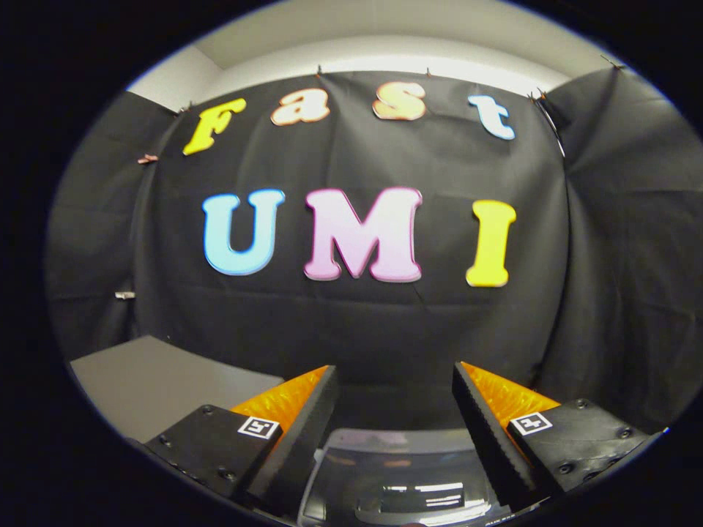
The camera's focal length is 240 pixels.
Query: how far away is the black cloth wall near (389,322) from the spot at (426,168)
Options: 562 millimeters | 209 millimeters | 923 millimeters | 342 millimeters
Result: 562 millimeters
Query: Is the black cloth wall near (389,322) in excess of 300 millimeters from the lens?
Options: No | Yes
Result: Yes
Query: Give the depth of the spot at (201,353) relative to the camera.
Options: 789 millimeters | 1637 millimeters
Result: 789 millimeters
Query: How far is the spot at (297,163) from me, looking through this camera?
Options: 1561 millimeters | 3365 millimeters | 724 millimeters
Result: 724 millimeters
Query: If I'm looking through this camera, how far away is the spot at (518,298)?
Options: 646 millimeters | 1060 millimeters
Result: 646 millimeters
